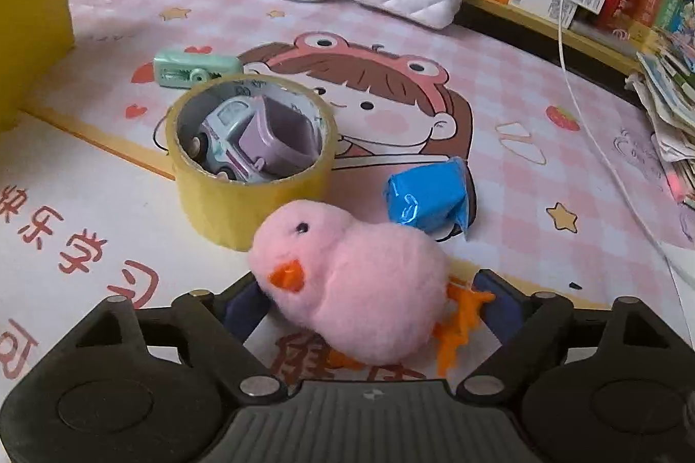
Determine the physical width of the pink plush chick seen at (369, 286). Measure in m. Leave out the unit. 0.042
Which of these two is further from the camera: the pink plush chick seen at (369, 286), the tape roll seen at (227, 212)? tape roll
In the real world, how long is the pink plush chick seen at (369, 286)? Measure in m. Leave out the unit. 0.066
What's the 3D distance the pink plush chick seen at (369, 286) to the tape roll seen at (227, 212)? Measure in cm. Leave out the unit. 7.8
